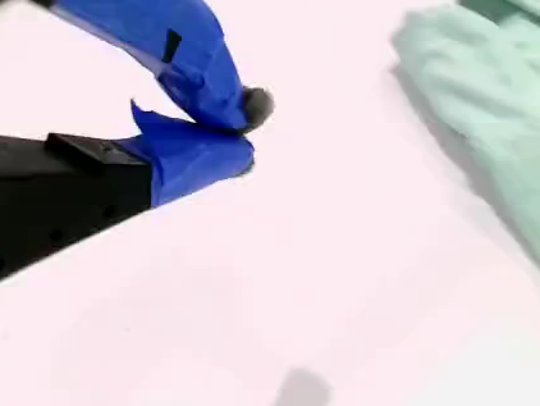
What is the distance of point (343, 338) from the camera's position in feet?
0.572

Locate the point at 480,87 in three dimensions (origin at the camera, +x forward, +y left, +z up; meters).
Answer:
(0.183, -0.078, 0.043)

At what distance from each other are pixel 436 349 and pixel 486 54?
112 millimetres

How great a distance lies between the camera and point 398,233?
188 millimetres

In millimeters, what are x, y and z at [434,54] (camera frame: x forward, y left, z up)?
(202, -68, 61)

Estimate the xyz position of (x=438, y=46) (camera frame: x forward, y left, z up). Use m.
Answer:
(0.202, -0.069, 0.064)

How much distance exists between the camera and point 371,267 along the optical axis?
18.5cm

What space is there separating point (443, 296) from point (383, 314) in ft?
0.068

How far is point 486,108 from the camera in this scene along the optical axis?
181 millimetres

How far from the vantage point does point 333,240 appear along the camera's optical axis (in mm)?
201

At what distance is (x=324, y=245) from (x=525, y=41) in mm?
113

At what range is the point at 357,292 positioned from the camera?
0.182m

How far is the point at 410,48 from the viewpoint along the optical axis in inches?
8.47

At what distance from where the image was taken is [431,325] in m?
0.162

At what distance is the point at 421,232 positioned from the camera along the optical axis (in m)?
0.183
